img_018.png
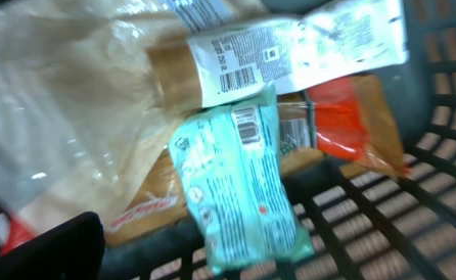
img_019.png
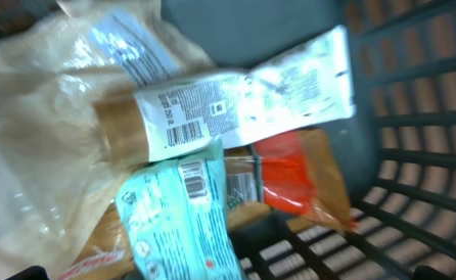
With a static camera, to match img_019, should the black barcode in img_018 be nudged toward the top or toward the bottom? Toward the bottom
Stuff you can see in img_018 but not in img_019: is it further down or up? Down
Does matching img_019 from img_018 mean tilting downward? No
